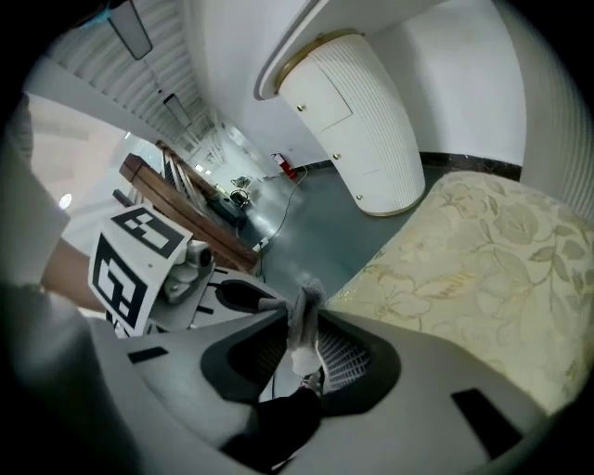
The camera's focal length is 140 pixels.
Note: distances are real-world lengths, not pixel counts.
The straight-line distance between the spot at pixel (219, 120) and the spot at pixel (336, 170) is 314 cm.
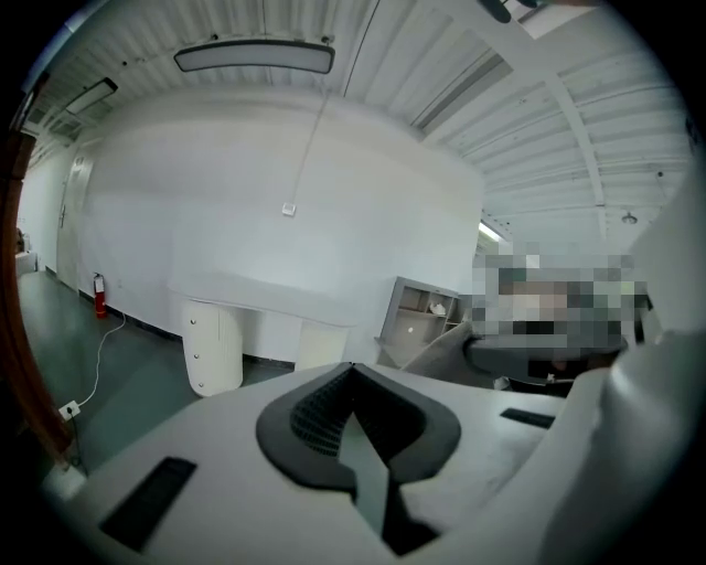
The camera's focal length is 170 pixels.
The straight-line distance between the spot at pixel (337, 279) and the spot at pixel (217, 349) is 96 cm.
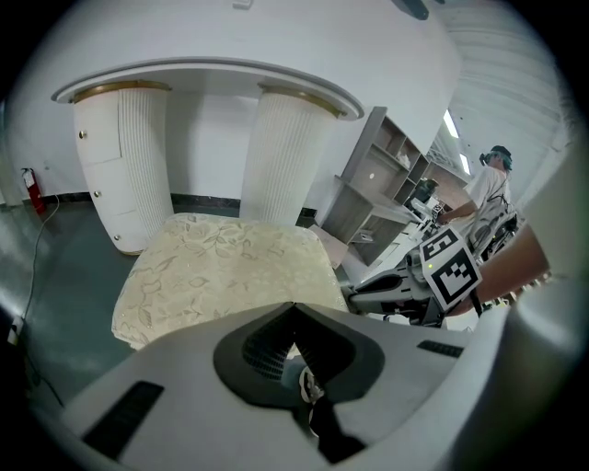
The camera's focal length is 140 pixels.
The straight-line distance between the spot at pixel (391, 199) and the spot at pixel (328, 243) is 94 cm.
